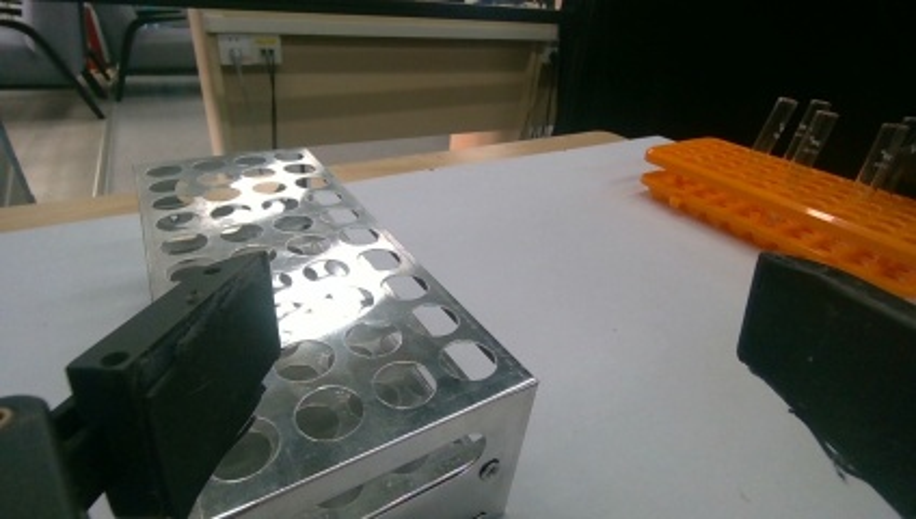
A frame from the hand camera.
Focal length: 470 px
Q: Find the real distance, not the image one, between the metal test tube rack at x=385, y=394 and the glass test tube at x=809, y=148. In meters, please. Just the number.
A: 0.422
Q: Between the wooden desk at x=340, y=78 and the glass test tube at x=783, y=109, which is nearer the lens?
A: glass test tube
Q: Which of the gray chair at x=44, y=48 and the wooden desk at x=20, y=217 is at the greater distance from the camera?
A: gray chair
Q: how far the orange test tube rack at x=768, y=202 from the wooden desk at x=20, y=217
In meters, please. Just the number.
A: 0.627
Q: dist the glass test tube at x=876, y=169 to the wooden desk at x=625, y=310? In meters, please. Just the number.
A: 0.244
